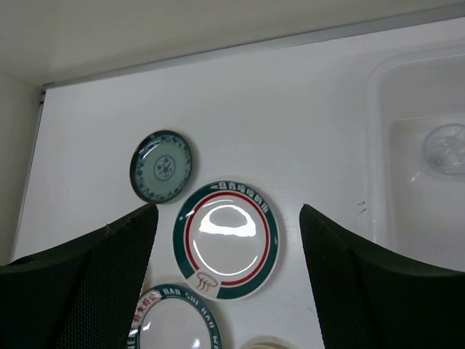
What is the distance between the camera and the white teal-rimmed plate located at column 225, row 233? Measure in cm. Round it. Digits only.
50

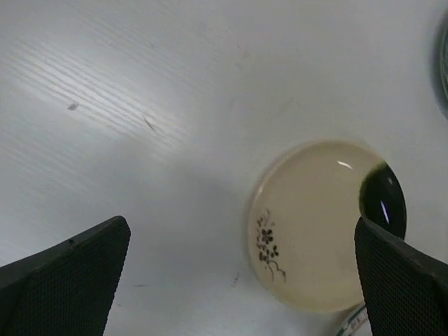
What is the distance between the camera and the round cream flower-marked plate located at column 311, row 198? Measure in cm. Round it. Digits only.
34

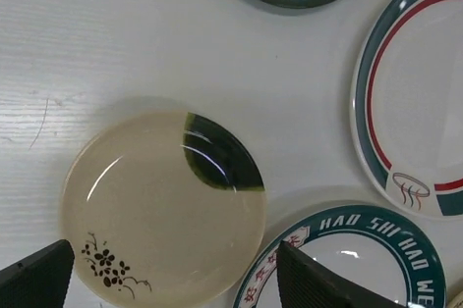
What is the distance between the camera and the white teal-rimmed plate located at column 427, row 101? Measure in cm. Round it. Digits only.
31

